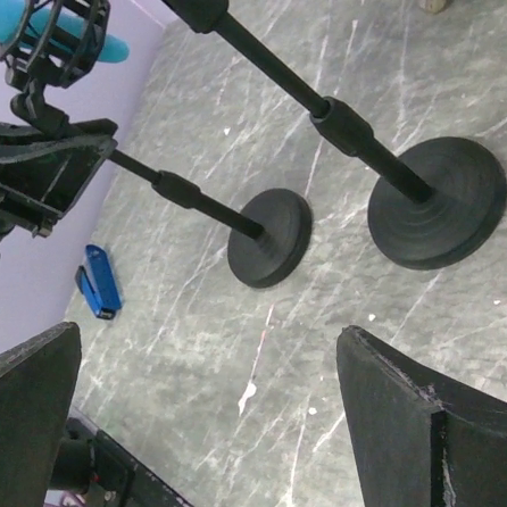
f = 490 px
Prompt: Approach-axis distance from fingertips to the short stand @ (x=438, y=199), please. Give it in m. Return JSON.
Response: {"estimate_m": 0.201}

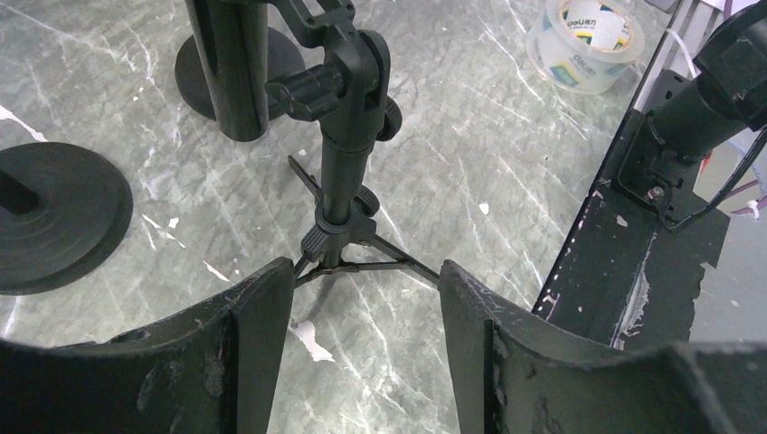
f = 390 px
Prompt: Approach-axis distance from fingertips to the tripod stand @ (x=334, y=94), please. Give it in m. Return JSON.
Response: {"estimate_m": 0.031}

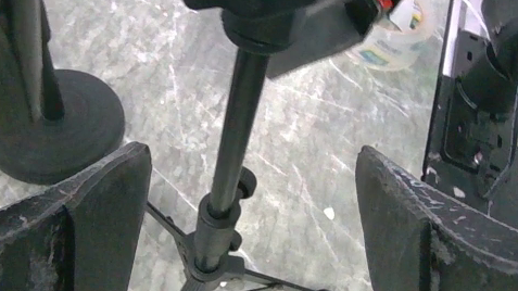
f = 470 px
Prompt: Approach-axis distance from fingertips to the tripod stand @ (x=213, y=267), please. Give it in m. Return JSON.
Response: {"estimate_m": 0.009}

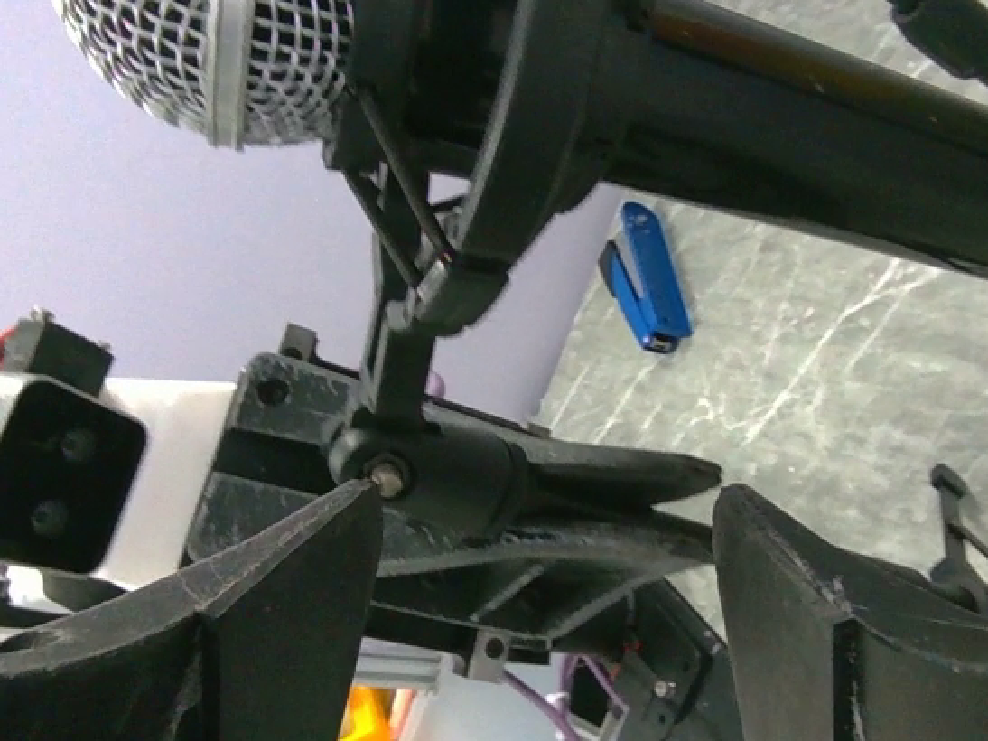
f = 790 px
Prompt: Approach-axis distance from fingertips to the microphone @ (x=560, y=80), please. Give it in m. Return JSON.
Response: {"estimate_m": 0.019}

